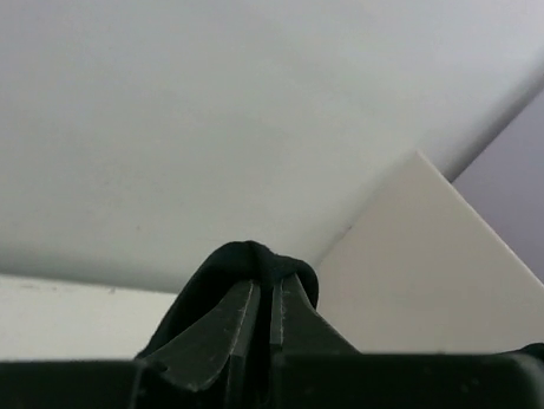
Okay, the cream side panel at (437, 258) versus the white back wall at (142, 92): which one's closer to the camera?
the white back wall
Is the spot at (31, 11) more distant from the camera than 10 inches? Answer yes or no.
yes
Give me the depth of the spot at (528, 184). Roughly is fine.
about 41 inches
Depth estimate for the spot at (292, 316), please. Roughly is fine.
about 4 inches
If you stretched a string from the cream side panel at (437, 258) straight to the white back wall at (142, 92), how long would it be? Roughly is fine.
about 26 inches
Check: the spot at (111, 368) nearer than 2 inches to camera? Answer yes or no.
yes
